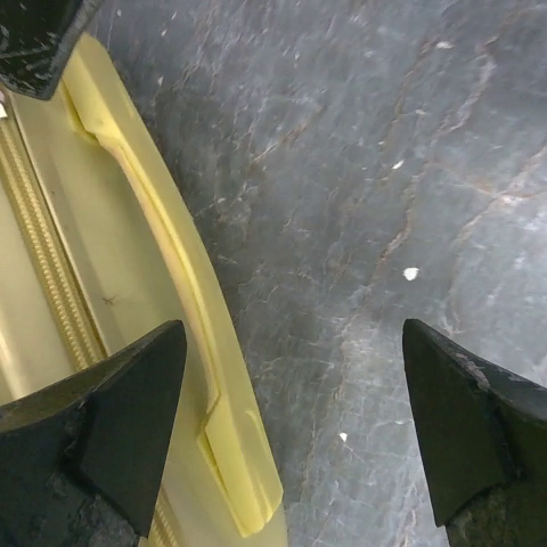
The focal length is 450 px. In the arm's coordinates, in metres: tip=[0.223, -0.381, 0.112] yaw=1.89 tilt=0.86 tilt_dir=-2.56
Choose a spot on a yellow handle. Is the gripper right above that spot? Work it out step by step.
Yellow handle: pixel (231, 439)
Going straight down, the gripper lands at: (344, 298)
Gap right in the image ≈ -0.028 m
Gap up in the image ≈ -0.047 m
Image right, in the arm's axes = (cos(yaw), sin(yaw)) = (cos(1.89), sin(1.89)) = (-0.314, 0.949)
Image up, in the arm's axes = (-sin(yaw), cos(yaw)) = (-0.949, -0.314)
Move = gap right · image right + gap up · image up = -0.028 · (-0.314, 0.949) + (-0.047) · (-0.949, -0.314) = (0.053, -0.012) m
Target = tip + move = (0.223, -0.381) + (0.053, -0.012) = (0.276, -0.393) m
Length of the move = √(0.053² + (-0.012)²) = 0.054 m
Lined up (within 0.02 m)? 0.054 ≥ 0.02, so no
